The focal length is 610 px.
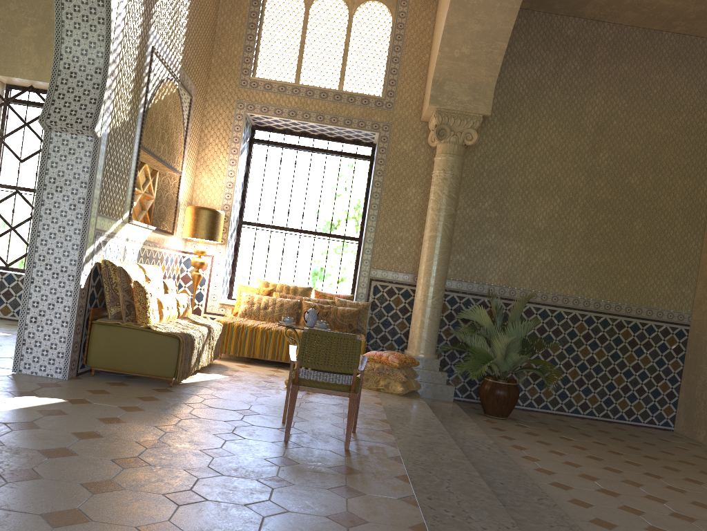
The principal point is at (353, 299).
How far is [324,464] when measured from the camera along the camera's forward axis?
5760 mm

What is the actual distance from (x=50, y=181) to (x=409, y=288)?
729 centimetres

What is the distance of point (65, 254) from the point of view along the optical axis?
776cm

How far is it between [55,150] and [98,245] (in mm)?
1301

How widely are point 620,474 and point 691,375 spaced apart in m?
5.36

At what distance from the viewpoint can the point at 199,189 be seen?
12.7m

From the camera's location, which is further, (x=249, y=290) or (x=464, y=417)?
(x=249, y=290)

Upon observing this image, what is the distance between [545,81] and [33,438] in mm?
11697

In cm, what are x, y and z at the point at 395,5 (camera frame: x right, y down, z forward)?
(89, -624, 1300)

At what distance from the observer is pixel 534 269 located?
12.9 meters

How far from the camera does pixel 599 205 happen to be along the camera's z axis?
12949mm

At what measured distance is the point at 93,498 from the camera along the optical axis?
421 cm

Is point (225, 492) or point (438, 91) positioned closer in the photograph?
point (225, 492)

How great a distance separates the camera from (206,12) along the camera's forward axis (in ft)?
38.8

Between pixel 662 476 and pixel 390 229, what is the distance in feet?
22.2

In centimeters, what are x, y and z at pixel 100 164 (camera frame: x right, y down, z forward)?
(-328, -175, 792)

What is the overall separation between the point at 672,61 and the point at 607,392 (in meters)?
7.13

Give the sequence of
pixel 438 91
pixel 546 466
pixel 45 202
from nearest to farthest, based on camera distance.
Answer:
pixel 45 202, pixel 546 466, pixel 438 91

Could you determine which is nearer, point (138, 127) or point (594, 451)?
point (138, 127)

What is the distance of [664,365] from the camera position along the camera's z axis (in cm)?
1306

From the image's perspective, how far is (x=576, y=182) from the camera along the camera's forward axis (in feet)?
42.4

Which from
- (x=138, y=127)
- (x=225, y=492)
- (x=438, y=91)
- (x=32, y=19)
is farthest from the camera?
(x=32, y=19)

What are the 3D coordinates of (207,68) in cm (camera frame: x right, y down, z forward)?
(-298, -471, 1249)
